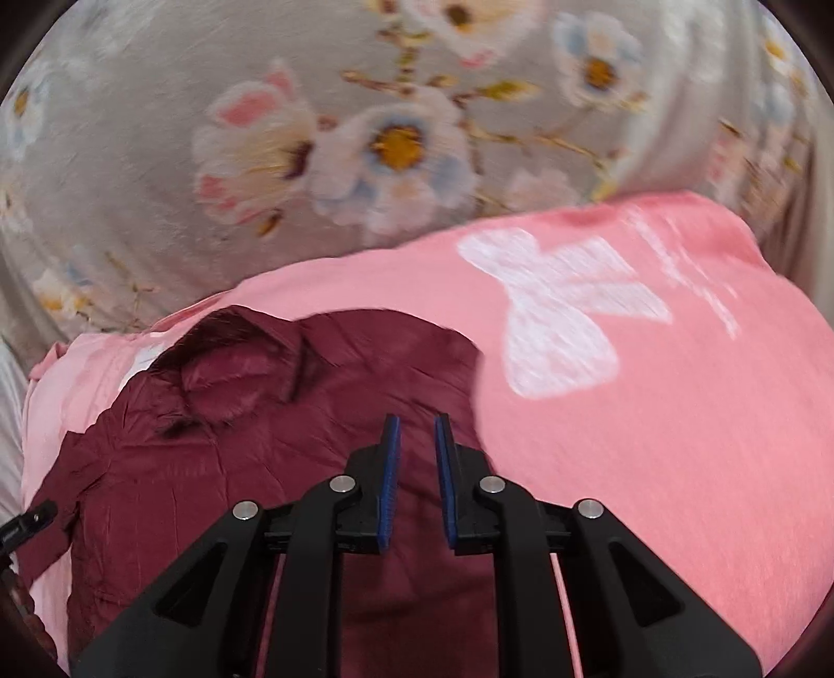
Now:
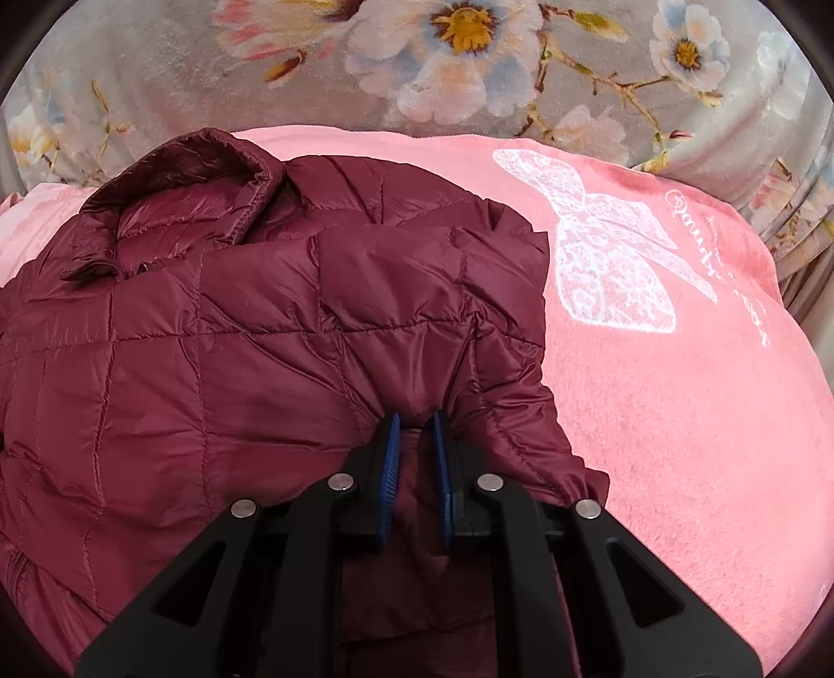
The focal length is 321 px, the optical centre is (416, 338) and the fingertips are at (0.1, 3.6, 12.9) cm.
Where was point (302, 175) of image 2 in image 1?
[315, 338]
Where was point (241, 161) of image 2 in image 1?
[270, 338]
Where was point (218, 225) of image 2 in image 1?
[271, 388]
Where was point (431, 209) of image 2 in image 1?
[406, 350]
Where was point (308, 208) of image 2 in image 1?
[327, 367]
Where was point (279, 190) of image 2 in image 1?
[303, 354]
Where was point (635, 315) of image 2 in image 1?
[577, 376]
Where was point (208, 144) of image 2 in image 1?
[238, 318]
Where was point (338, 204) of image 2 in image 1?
[345, 360]
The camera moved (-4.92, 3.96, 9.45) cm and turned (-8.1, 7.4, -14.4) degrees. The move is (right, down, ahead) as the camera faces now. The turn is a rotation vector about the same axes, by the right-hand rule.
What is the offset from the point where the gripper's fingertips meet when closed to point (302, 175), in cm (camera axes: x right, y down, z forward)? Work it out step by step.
In image 1: (315, 338)
Lens distortion: too large to triangulate
Depth by eye ≈ 18.5 cm
Right of the camera ≈ -7.6 cm
Down from the camera ≈ -10.9 cm
Offset = (right, down, depth) − fingertips = (-7.6, -10.9, 18.5) − (0.1, 3.6, 12.9) = (-7.7, -14.5, 5.6) cm
If I closed now, would that point be between the fingertips? no
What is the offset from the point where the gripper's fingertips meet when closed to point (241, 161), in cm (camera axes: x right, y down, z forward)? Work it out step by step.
In image 1: (270, 338)
Lens distortion: too large to triangulate
Depth by eye ≈ 16.7 cm
Right of the camera ≈ -11.7 cm
Down from the camera ≈ -11.8 cm
Offset = (right, down, depth) − fingertips = (-11.7, -11.8, 16.7) − (0.1, 3.6, 12.9) = (-11.8, -15.4, 3.8) cm
If I closed now, would that point be between the fingertips? no
